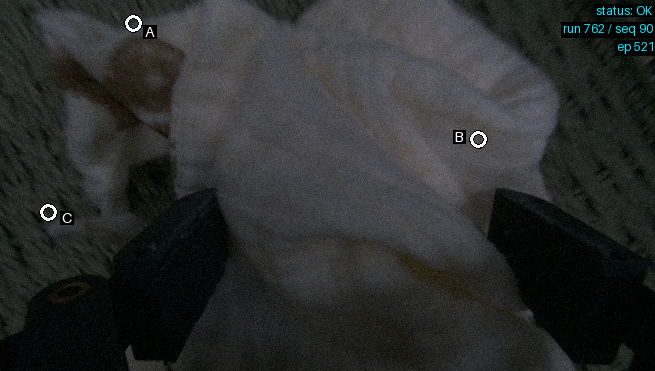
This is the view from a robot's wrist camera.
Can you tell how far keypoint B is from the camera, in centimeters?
9.7 cm.
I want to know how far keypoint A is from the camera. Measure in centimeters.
10.1 cm.
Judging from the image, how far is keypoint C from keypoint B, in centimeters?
14.3 cm.
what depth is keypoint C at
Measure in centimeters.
11.5 cm.
